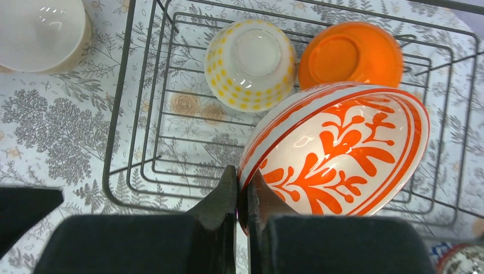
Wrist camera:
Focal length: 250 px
Q1. Give me the width of the cream dotted bowl near (x=251, y=71), please.
A1. My estimate is 112 millimetres.

Q2. Need the closer of the red-patterned bowl near (x=335, y=146) and the orange bowl near (x=353, y=52) to the camera.
A2. I'd say the red-patterned bowl.

Q3. I'd like to know which is nearer the camera: the white bowl near (x=45, y=35) or the cream dotted bowl near (x=251, y=71).
A3. It's the cream dotted bowl.

